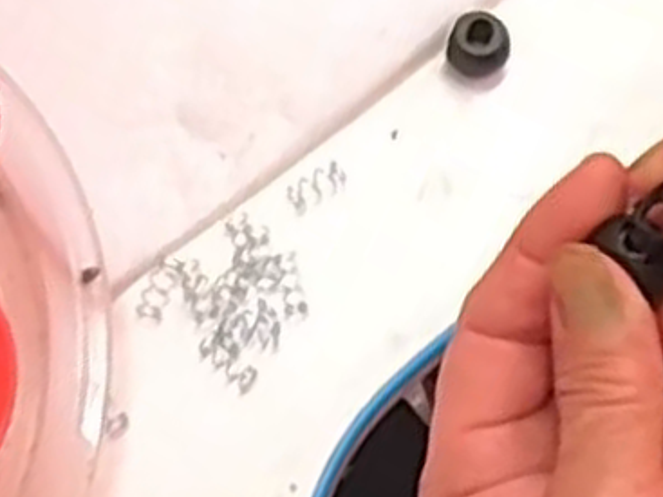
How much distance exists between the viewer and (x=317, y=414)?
32.7cm

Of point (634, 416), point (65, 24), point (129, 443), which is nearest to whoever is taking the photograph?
point (634, 416)

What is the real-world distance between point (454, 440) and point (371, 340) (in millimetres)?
61

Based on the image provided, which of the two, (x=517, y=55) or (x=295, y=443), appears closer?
(x=295, y=443)

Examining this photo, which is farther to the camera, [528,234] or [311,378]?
[311,378]

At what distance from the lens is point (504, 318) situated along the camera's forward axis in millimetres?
278

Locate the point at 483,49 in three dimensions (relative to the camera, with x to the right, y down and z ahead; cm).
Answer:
(4.2, -5.5, 35.6)

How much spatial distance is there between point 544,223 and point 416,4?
11.3cm

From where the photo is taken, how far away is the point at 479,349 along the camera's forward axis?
0.28 metres

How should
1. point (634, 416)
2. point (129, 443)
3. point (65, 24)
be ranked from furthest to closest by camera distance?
1. point (65, 24)
2. point (129, 443)
3. point (634, 416)

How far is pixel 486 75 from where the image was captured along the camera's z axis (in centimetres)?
36.1

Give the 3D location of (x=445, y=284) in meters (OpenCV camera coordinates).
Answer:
(0.030, 0.009, 0.339)

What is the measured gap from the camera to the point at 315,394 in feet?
1.08

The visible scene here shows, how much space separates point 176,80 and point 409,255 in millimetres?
81

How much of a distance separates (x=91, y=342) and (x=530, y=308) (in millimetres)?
119

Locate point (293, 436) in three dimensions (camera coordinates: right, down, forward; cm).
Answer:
(-0.9, 4.7, 32.5)

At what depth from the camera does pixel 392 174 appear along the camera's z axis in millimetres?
351

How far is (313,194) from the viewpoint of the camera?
34.6 centimetres

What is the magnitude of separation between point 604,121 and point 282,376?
11.5cm

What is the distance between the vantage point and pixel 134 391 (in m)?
0.33

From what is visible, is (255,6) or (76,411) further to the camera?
(255,6)

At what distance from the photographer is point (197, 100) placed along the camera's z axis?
1.169 feet

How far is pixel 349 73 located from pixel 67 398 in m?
0.12
